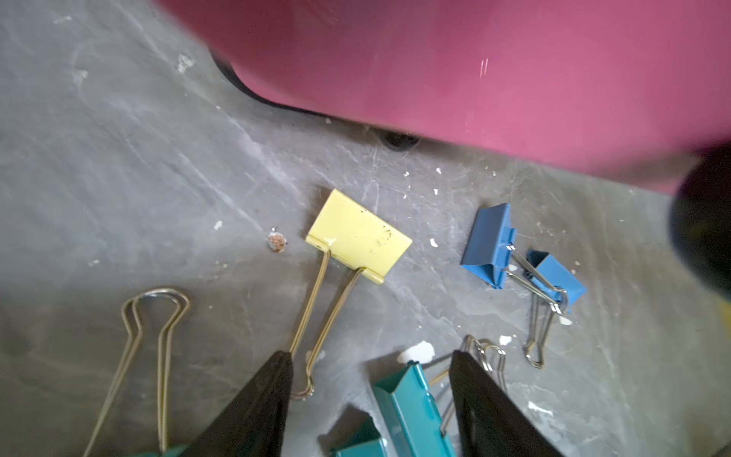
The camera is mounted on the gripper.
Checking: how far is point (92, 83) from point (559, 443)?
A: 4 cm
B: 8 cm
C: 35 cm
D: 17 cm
C
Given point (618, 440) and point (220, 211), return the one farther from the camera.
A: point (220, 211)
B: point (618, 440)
B
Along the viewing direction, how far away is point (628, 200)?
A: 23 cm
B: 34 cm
B
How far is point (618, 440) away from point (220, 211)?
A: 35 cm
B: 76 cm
A
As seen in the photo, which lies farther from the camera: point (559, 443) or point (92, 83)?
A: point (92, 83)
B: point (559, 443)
B
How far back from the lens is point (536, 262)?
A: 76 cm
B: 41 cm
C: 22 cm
C
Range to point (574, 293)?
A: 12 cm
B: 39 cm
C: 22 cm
C
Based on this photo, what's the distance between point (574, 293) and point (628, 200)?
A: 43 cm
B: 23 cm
B
